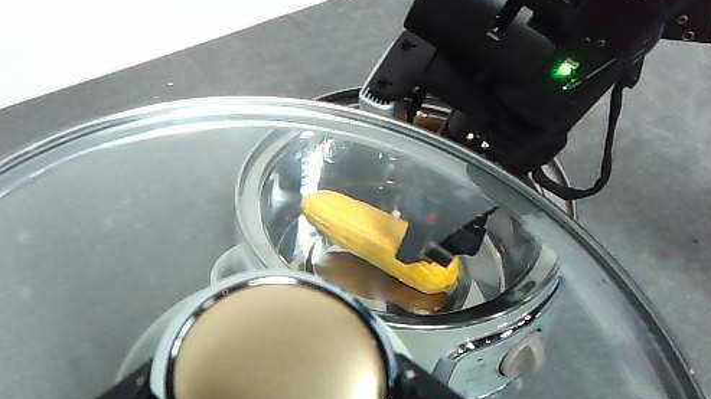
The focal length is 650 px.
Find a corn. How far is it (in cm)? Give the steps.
Location: (356, 226)
Edges: (305, 196), (455, 280)
Size in pixels = √((455 − 305)² + (280 − 196)²) = 172 px
Real size ≈ 12.5 cm
Distance = focal length × real size ÷ size in pixels = 650 × 12.5 ÷ 172 = 47.2 cm
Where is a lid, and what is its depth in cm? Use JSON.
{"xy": [0, 316], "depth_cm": 54.9}
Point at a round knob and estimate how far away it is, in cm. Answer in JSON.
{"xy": [280, 375], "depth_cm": 10.6}
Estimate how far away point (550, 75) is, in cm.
33.3
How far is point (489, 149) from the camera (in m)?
0.377
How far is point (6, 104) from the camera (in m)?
0.757
